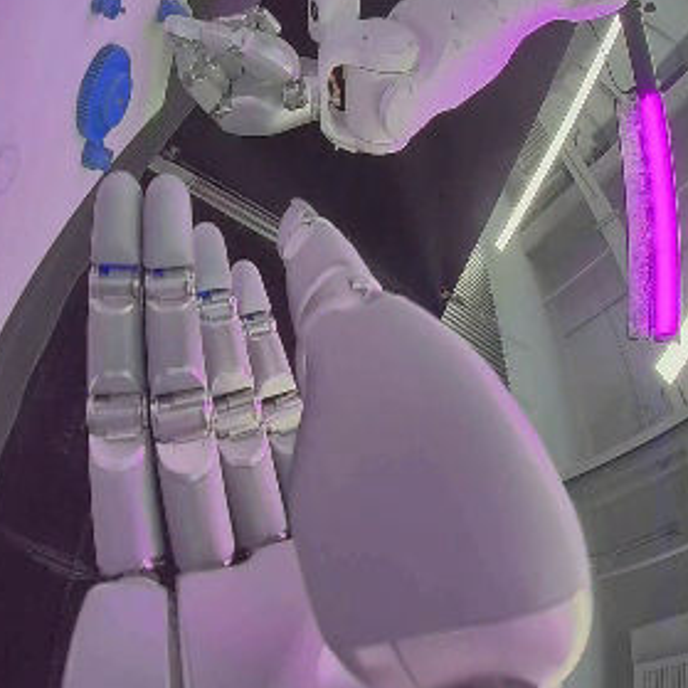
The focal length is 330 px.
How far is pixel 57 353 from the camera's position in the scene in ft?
1.91

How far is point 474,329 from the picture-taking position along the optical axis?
1715mm

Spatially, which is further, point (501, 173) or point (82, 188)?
point (501, 173)

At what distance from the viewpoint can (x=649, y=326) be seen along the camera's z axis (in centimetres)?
45.6

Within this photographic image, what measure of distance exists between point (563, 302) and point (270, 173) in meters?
2.54

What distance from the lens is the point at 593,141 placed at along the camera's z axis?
2.19 metres

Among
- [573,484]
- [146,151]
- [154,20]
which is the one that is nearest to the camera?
[154,20]

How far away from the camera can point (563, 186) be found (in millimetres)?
2535

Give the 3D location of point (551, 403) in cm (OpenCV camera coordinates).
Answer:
(140.0, 32.8, 199.3)

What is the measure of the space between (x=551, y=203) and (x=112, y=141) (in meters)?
3.36

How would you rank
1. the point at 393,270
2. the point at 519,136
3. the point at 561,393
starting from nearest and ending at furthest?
the point at 519,136
the point at 393,270
the point at 561,393

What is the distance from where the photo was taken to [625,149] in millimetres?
454

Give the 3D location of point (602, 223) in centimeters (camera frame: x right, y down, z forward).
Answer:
(193.1, -71.4, 197.9)

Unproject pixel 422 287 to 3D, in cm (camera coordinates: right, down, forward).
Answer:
(33.4, -19.2, 138.2)

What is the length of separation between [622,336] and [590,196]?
2.943ft

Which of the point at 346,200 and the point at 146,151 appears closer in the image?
the point at 146,151

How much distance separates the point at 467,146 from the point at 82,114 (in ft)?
3.68

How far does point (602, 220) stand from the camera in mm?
1977

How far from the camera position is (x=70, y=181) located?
0.20m

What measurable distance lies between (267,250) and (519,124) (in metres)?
0.93

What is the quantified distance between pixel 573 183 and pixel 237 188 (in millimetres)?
2868

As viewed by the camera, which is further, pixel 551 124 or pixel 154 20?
pixel 551 124

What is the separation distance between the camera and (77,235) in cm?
25.2
